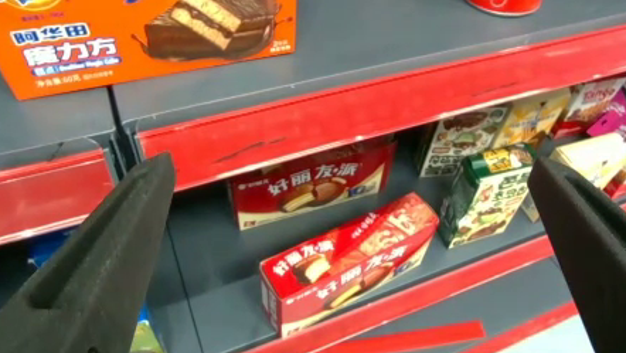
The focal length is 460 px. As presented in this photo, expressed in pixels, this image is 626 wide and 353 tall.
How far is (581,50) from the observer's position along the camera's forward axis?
0.392 m

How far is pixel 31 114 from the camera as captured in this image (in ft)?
0.936

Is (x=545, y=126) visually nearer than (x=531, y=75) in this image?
No

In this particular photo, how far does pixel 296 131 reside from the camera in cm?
33.8

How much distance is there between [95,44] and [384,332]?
79.5 centimetres

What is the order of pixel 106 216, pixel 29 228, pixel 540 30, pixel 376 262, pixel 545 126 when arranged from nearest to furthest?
1. pixel 106 216
2. pixel 29 228
3. pixel 540 30
4. pixel 376 262
5. pixel 545 126

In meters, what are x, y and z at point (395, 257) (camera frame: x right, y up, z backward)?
(0.113, -0.112, -0.628)

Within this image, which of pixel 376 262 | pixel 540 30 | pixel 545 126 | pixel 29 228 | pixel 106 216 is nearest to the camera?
pixel 106 216

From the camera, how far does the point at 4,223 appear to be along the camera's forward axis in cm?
27.6

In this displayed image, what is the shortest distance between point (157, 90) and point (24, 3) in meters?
0.086

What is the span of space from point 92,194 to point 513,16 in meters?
0.347

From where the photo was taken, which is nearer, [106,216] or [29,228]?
[106,216]

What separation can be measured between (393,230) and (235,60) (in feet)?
1.192

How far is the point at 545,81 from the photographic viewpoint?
398mm

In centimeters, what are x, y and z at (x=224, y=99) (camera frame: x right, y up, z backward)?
(-5.9, 5.1, -30.9)

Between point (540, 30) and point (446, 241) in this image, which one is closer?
point (540, 30)

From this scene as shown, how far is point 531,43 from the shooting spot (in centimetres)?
36.9

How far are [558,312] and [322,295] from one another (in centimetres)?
68.1

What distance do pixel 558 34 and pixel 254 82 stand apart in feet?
0.837

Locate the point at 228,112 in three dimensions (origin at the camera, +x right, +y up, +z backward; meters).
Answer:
(-0.057, 0.043, -0.310)

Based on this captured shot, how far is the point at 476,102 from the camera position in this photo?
1.258ft

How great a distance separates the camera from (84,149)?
0.922 ft

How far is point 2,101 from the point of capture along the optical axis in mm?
289
